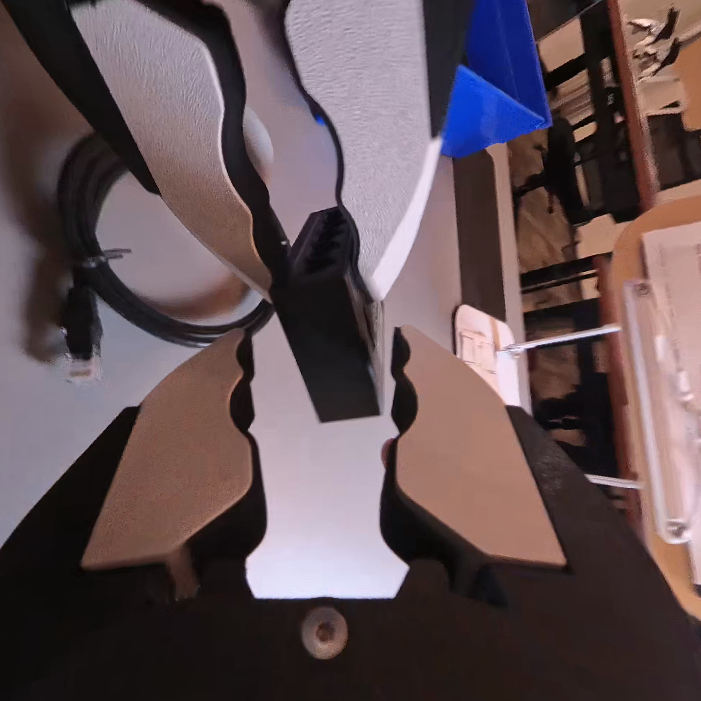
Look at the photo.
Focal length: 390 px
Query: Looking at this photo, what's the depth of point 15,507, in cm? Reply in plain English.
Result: In this image, the depth of point 15,507 is roughly 13.7 cm.
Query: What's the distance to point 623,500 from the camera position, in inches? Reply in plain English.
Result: The range from the camera to point 623,500 is 55.3 in.
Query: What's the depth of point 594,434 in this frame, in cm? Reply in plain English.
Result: The estimated depth of point 594,434 from the camera is 153.8 cm.
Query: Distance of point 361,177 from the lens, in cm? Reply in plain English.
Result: Looking through the camera, point 361,177 is about 9.9 cm away.
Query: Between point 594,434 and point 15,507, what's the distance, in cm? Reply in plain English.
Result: distance from point 594,434 to point 15,507 is roughly 175.7 cm
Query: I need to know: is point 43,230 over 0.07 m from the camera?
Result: yes
